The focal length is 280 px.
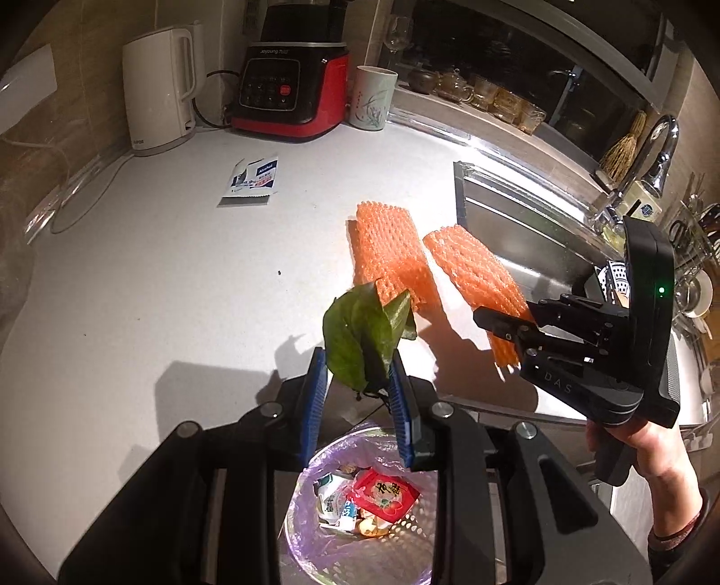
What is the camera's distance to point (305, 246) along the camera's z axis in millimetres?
296

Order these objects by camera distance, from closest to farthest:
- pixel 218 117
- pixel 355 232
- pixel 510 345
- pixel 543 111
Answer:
1. pixel 510 345
2. pixel 355 232
3. pixel 218 117
4. pixel 543 111

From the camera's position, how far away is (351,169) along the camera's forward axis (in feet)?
1.333

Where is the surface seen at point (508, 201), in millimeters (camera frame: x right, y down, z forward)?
(349, -208, 539)

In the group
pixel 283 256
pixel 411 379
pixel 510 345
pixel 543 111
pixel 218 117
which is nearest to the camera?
pixel 411 379

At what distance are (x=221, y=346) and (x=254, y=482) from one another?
18.9 cm

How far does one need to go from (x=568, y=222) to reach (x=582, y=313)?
53.4cm

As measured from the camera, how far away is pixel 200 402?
0.600 ft

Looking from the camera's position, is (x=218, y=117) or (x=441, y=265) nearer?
(x=441, y=265)

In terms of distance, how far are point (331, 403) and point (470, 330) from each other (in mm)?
158

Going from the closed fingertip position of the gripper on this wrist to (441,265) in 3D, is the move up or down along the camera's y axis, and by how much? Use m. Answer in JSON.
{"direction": "up", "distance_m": 0.057}

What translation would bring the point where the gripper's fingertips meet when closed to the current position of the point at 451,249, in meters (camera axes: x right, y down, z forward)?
(0.077, -0.069, 0.080)

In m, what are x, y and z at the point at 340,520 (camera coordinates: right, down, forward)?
(-0.026, 0.424, 0.388)

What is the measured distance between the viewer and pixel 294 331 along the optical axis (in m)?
0.235

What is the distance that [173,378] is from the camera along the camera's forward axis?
18.8cm

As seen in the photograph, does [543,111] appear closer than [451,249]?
No

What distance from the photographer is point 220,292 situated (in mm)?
244

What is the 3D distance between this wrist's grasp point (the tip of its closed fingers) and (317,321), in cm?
12.0

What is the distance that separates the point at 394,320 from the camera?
0.124 meters

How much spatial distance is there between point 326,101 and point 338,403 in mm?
483

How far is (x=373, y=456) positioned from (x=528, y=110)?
2.789ft

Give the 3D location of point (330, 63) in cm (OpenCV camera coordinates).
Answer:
(-4.2, -39.8, 35.9)

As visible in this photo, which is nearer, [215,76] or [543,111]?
[215,76]

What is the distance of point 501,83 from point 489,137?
22.8 centimetres

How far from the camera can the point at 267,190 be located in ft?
1.059

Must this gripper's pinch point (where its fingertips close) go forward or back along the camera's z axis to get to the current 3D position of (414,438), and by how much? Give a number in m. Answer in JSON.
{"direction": "back", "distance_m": 0.060}

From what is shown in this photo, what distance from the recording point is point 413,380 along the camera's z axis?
98 millimetres
